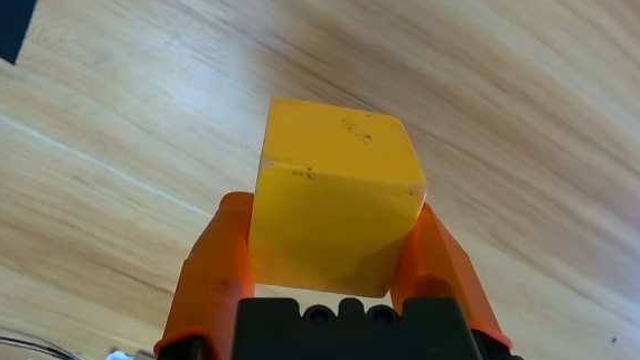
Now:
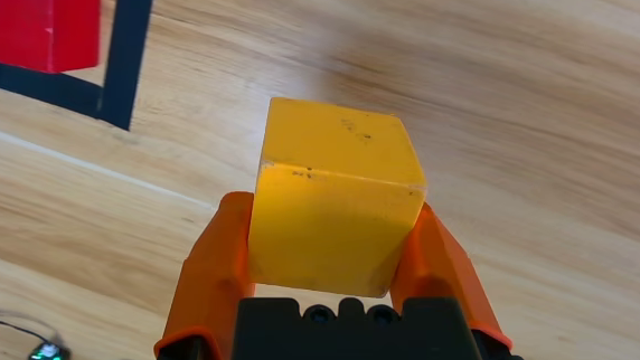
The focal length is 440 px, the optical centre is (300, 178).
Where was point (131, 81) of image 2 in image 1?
[25, 5]
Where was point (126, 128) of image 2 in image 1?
[12, 60]
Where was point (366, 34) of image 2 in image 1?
[311, 15]
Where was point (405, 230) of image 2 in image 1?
moved
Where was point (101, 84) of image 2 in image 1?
out of view
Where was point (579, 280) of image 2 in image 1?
hidden
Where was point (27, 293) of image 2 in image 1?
out of view
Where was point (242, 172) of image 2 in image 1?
[151, 137]
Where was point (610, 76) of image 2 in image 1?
[524, 109]
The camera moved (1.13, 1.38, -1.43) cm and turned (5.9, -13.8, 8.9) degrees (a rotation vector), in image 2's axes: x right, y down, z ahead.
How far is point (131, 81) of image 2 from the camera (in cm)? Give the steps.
Same point in image 1: (25, 5)
Lens distortion: small
With the camera's turn undone = (25, 5) rotated by (-5.9, 13.8, -8.9) degrees = (144, 102)
Shift in y = 102 - 81 = 21 px
Pixels from centre = 102 - 178 = -76 px
Depth = (focal length · move down - pixels from centre · move ahead) / shift = (440 · 1.38 - (-76) · (-1.43)) / 21 = (607.2 - 108.68) / 21 = 498.52 / 21 = 23.7 cm
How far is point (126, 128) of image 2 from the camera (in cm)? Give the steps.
Same point in image 1: (12, 60)
Lens distortion: small
With the camera's turn undone = (12, 60) rotated by (-5.9, 13.8, -8.9) degrees = (139, 150)
Shift in y = 150 - 128 = 22 px
Pixels from centre = 150 - 178 = -28 px
Depth = (focal length · move down - pixels from centre · move ahead) / shift = (440 · 1.38 - (-28) · (-1.43)) / 22 = (607.2 - 40.04) / 22 = 567.16 / 22 = 25.8 cm
